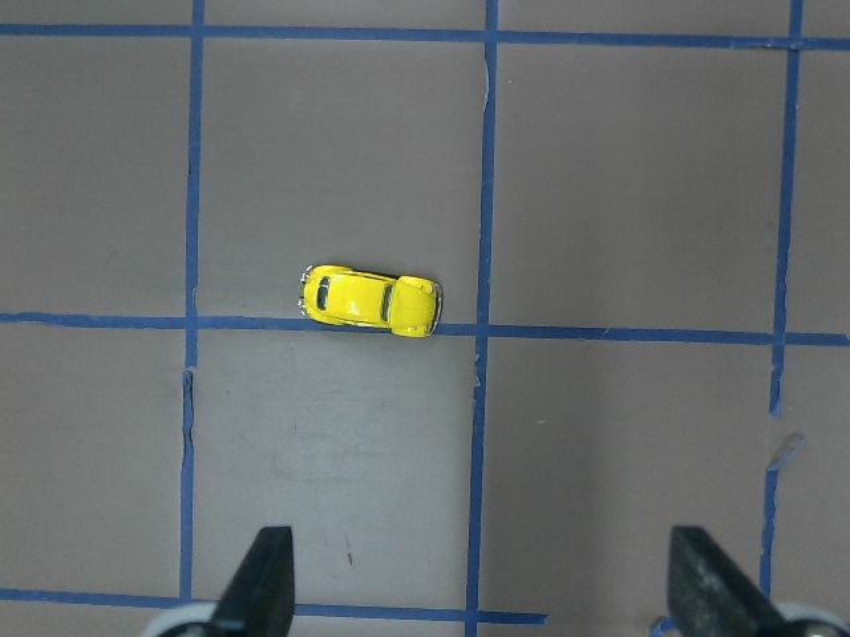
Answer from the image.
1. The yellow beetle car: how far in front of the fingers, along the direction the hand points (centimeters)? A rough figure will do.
32 centimeters forward.
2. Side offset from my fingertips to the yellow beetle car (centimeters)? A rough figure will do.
Something like 8 centimeters left.
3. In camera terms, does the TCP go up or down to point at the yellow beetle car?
It's up.
